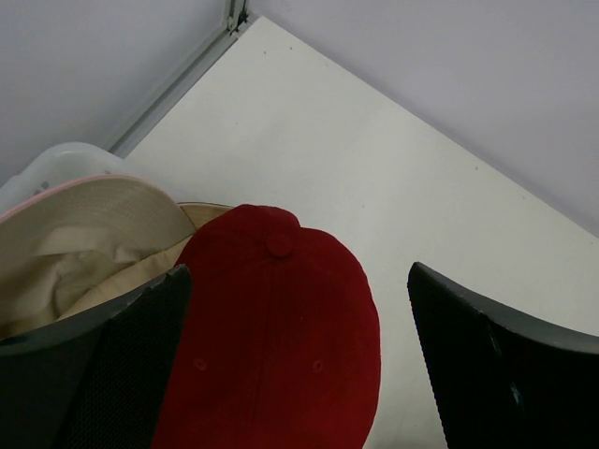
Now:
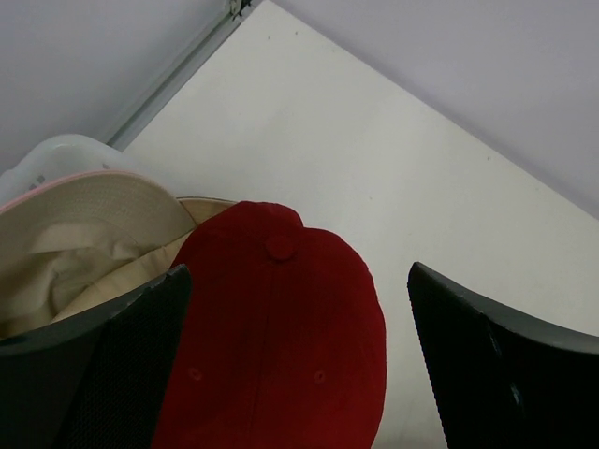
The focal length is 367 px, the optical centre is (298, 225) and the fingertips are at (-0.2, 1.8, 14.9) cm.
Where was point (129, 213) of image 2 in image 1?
[132, 217]
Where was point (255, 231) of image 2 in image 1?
[255, 231]
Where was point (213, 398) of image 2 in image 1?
[217, 387]
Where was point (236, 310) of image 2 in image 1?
[238, 304]
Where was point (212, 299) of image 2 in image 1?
[216, 294]
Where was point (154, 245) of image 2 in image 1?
[155, 249]
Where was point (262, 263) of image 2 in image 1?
[262, 260]
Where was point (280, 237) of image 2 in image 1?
[279, 235]
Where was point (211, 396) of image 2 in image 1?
[214, 385]
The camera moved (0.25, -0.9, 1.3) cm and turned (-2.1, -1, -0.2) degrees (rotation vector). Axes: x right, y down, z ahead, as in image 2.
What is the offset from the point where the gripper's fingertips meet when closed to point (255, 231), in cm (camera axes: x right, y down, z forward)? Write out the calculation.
Match in image 1: (255, 231)
Lens distortion: small
Corrected for the turn = (255, 231) rotated by (2.1, 1, 0.2) degrees = (261, 217)
Shift in y = 217 − 231 = -14 px
Pixels from centre = 217 − 225 = -8 px
Depth = (focal length × move down − pixels from centre × move ahead) ÷ shift = (367 × (-0.9) − (-8) × 1.3) ÷ (-14) = (-330.3 − (-10.4)) ÷ (-14) = -319.9 ÷ (-14) = 22.8 cm
Right of the camera = (x − centre x) × depth ÷ focal length = (255 − 298) × 22.8 ÷ 367 = -2.7 cm
Down from the camera = (y − centre y) × depth ÷ focal length = (231 − 225) × 22.8 ÷ 367 = 0.4 cm
From the fingertips = (right, down, depth) − fingertips = (-2.7, 0.4, 22.8) − (-0.2, 1.8, 14.9) = (-2.5, -1.4, 7.9) cm
Between the fingers? no
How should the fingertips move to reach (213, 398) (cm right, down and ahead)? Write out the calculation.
Match in image 1: (217, 387)
Lens distortion: small
Corrected for the turn = (217, 387) rotated by (2.1, 1, 0.2) degrees = (224, 370)
Shift in y = 370 − 398 = -28 px
Pixels from centre = 370 − 225 = 145 px
Depth = (focal length × move down − pixels from centre × move ahead) ÷ shift = (367 × (-0.9) − 145 × 1.3) ÷ (-28) = (-330.3 − 188.5) ÷ (-28) = -518.8 ÷ (-28) = 18.5 cm
Right of the camera = (x − centre x) × depth ÷ focal length = (213 − 298) × 18.5 ÷ 367 = -4.3 cm
Down from the camera = (y − centre y) × depth ÷ focal length = (398 − 225) × 18.5 ÷ 367 = 8.7 cm
From the fingertips = (right, down, depth) − fingertips = (-4.3, 8.7, 18.5) − (-0.2, 1.8, 14.9) = (-4.1, 6.9, 3.6) cm
Between the fingers? no
